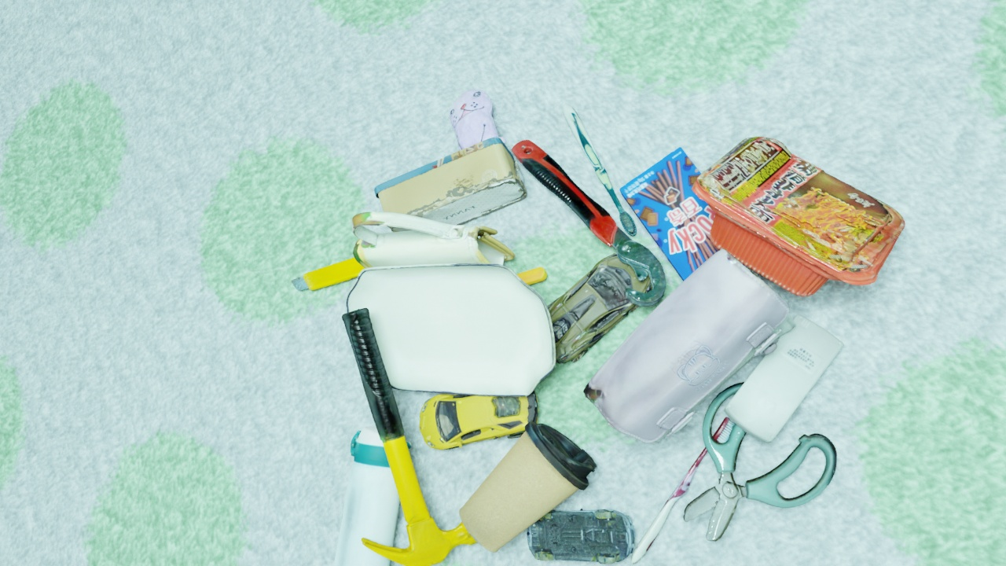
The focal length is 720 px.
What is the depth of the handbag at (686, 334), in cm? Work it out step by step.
Edge pixels: (609, 424), (762, 279)
Actual size across the line of sight ≈ 21.1 cm
Apparent size = √((762 − 609)² + (424 − 279)²) = 211 px
Distance from the camera = focal length × actual size ÷ apparent size = 720 × 21.1 ÷ 211 = 72.0 cm
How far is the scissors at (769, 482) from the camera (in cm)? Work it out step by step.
Edge pixels: (684, 518), (834, 448)
Actual size across the line of sight ≈ 16.9 cm
Apparent size = √((834 − 684)² + (518 − 448)²) = 166 px
Distance from the camera = focal length × actual size ÷ apparent size = 720 × 16.9 ÷ 166 = 73.3 cm
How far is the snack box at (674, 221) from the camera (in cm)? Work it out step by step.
Edge pixels: (648, 168), (711, 256)
Actual size across the line of sight ≈ 12.2 cm
Apparent size = √((711 − 648)² + (256 − 168)²) = 108 px
Distance from the camera = focal length × actual size ÷ apparent size = 720 × 12.2 ÷ 108 = 81.3 cm
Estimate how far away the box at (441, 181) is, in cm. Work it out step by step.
Edge pixels: (383, 210), (513, 157)
Actual size across the line of sight ≈ 17.2 cm
Apparent size = √((513 − 383)² + (210 − 157)²) = 140 px
Distance from the camera = focal length × actual size ÷ apparent size = 720 × 17.2 ÷ 140 = 88.5 cm
